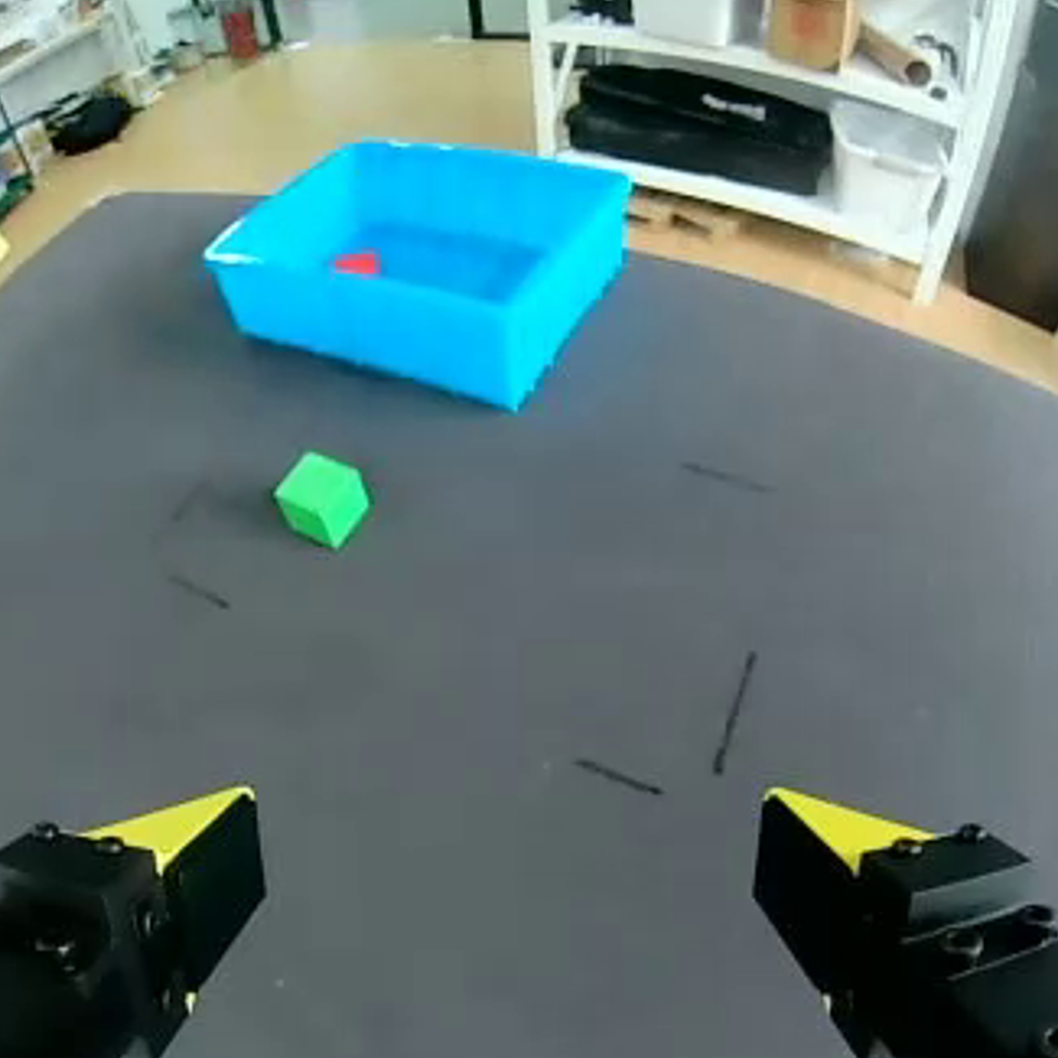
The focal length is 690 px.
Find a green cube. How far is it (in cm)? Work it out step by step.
Pixel: (317, 496)
Endpoints: (298, 536), (347, 463)
Size in pixels = sqrt((347 - 298)**2 + (536 - 463)**2) = 88 px
True size ~ 4.3 cm
Distance = focal length * true size / size in pixels = 690 * 4.3 / 88 = 33.7 cm
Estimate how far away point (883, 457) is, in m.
0.345
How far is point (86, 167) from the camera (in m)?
2.376
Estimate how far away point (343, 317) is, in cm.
36.8
